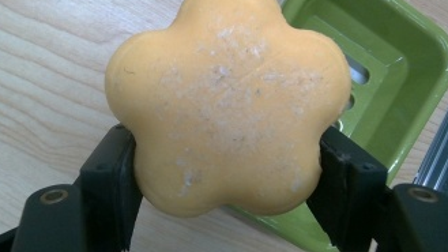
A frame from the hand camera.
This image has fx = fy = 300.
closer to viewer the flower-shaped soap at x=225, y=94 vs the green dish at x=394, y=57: The flower-shaped soap.
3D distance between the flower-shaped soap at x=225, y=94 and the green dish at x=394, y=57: 15.1 centimeters.
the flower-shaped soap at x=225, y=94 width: 6.1 centimeters.
